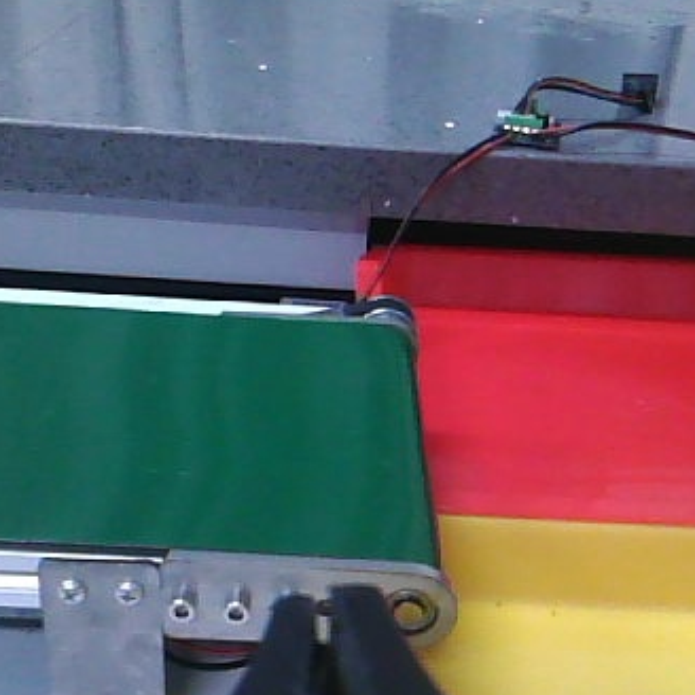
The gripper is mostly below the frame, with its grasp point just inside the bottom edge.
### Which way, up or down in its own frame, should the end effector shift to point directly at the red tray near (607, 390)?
down

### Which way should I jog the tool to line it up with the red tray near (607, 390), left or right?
right

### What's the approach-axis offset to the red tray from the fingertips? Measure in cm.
38.8

